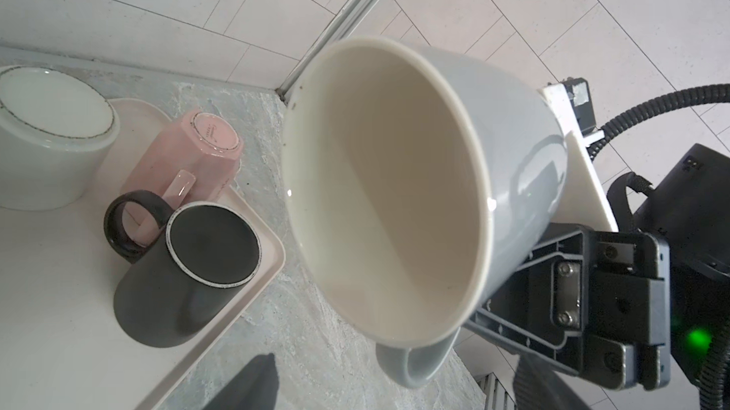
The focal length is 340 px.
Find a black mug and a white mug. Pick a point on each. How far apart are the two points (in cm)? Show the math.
Black mug: pixel (181, 274), depth ≈ 24.4 cm
White mug: pixel (30, 151), depth ≈ 24.0 cm
Difference in the image plane ≈ 13.6 cm
Depth difference = 24.4 − 24.0 = 0.4 cm
Straight-line distance = √(difference in the image plane² + depth difference²) = √(13.6² + 0.4²) = 13.6 cm
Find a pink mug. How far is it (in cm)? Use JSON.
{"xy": [192, 151], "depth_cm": 30.5}
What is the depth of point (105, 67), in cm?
42.8
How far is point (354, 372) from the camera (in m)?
0.429
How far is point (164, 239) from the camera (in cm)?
24.8
